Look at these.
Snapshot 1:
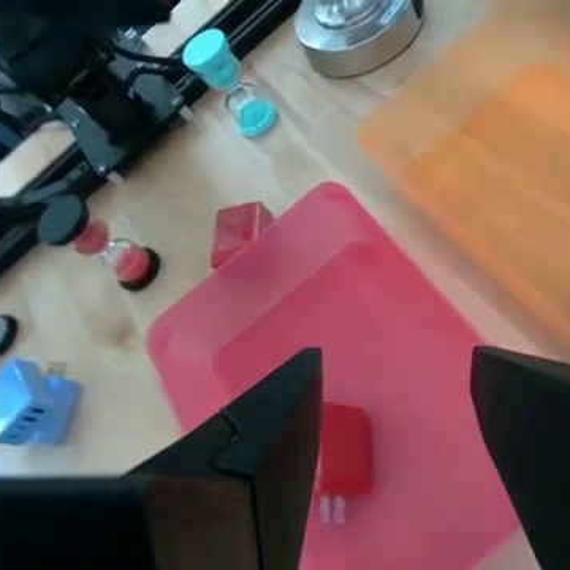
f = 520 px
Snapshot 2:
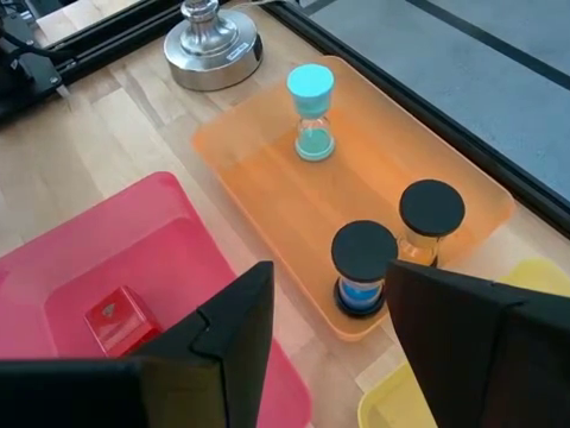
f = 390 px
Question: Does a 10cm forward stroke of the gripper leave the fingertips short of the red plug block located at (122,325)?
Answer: Yes.

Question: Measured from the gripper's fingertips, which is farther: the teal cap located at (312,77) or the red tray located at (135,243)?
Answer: The red tray.

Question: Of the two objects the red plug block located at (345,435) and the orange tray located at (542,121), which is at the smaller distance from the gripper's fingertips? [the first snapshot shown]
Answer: The red plug block.

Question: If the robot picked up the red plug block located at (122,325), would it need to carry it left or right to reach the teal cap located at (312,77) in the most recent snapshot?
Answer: Right.

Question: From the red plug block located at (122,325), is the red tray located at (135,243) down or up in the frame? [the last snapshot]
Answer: Up.

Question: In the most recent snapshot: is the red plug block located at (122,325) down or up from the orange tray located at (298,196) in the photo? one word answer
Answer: Down.

